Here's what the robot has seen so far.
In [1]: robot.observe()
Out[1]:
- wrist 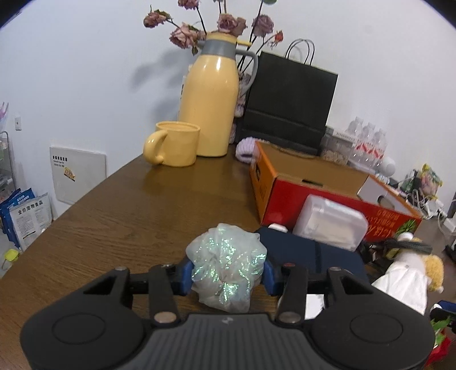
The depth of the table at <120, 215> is 24.1 centimeters.
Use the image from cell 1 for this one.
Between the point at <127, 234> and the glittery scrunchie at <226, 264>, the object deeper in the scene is the point at <127, 234>.
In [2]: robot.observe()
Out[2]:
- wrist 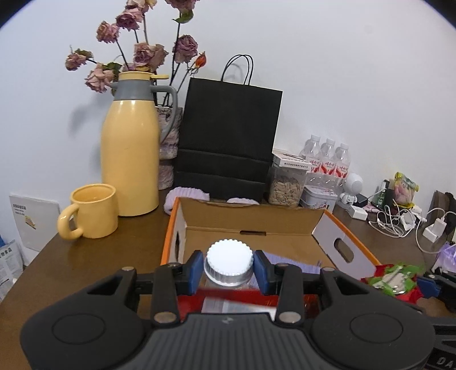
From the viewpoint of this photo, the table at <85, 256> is 29.1 centimeters away.
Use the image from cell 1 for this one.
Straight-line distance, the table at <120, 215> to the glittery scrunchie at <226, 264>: 18.0 centimeters.
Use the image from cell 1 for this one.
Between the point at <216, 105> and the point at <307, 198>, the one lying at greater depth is the point at <216, 105>.
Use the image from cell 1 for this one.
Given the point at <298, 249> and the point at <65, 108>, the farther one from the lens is the point at <65, 108>.
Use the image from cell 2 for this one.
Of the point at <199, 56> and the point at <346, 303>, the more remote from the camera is the point at <199, 56>.
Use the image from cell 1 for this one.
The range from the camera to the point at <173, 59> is 60.7 centimeters.
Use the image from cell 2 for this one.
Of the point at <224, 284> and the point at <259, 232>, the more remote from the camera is the point at <259, 232>.
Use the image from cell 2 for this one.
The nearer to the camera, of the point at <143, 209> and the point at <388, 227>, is the point at <143, 209>.
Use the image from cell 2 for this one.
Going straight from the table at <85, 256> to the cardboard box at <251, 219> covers 32.5 centimeters.
